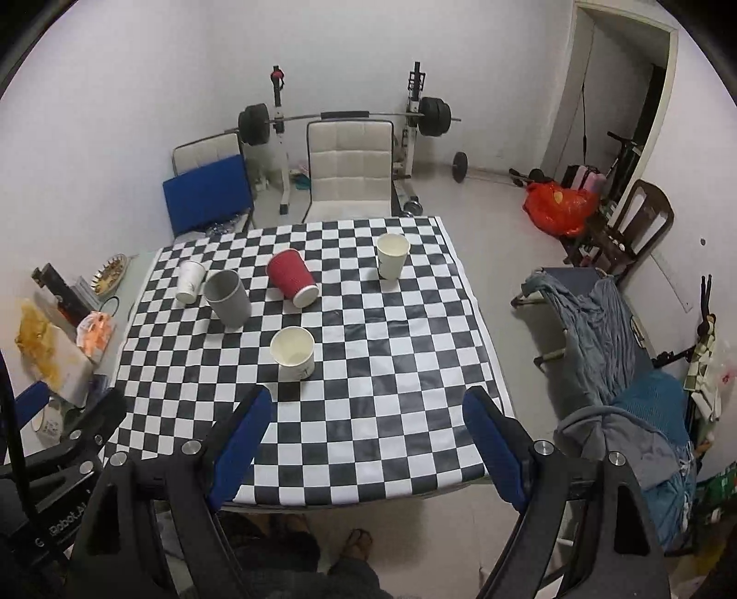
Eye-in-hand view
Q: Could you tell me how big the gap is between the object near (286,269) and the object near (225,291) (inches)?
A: 2.5 inches.
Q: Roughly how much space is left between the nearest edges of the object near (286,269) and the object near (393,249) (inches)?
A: 5.9 inches.
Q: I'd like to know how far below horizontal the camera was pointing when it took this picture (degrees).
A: 52°.
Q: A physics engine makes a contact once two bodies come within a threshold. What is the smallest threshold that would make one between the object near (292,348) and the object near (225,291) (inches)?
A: 5.1 inches.
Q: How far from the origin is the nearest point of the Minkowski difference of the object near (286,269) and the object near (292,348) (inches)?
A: 4.1 inches.
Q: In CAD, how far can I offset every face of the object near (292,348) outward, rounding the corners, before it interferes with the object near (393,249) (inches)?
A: 9.5 inches.
